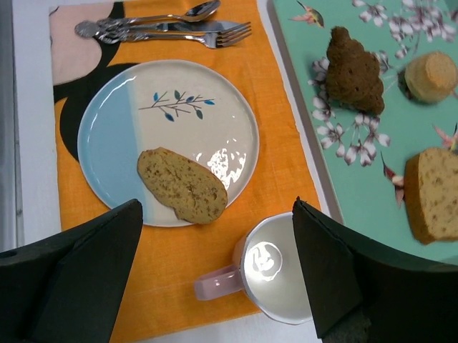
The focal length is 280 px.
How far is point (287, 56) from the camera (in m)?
0.392
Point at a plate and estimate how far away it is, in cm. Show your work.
Pixel: (175, 105)
Opposite edges: (87, 180), (248, 103)
Size in the image = √((248 - 87)² + (180 - 103)²) = 178 px
Actual size ≈ 20.9 cm
Distance from the camera = focal length × actual size / size in the image = 280 × 20.9 / 178 = 32.9 cm
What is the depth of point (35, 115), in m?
0.333
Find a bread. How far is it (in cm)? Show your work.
Pixel: (182, 185)
Opposite edges: (143, 151), (219, 216)
Size in the image = √((219 - 143)² + (216 - 151)²) = 100 px
Actual size ≈ 10.8 cm
Distance from the camera = focal length × actual size / size in the image = 280 × 10.8 / 100 = 30.2 cm
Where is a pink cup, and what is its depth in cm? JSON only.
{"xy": [265, 269], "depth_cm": 30.4}
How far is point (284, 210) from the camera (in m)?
0.334
